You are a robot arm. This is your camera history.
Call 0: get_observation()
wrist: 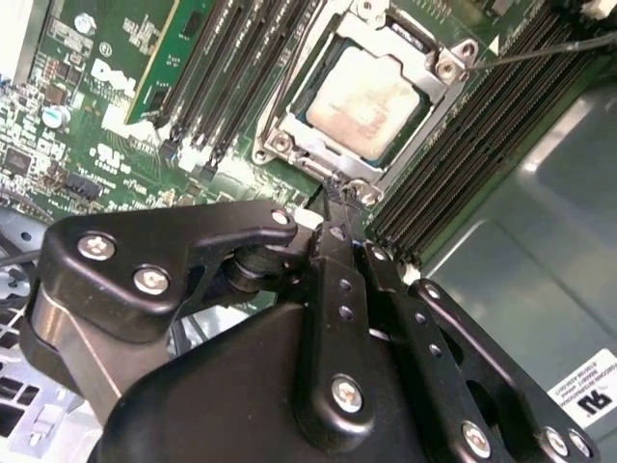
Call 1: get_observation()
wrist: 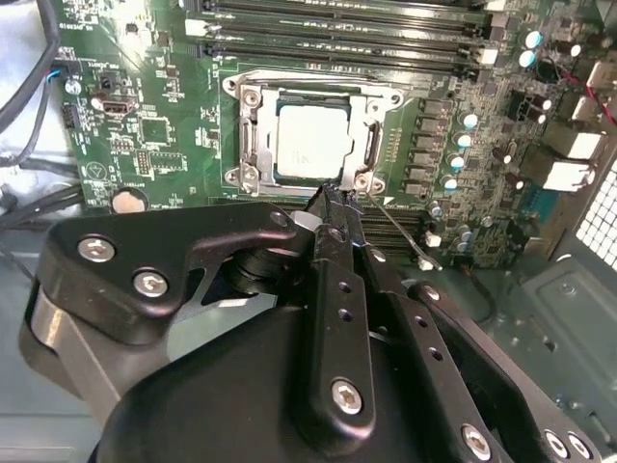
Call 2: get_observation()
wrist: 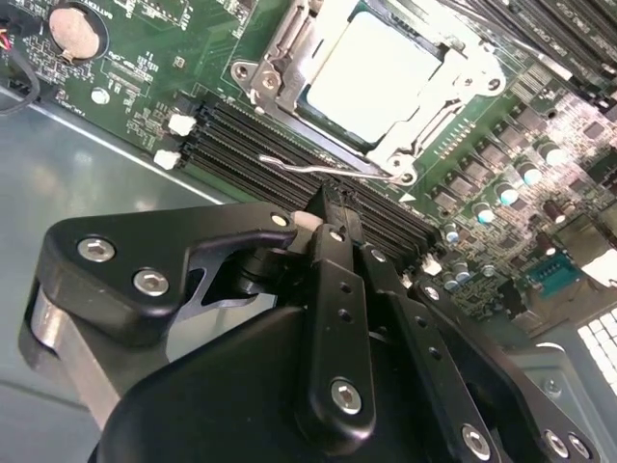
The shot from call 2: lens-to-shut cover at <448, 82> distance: 0.16m
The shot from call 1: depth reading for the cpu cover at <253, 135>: 0.22m
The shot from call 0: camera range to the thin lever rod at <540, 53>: 0.14m
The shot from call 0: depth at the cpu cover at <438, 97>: 0.18m
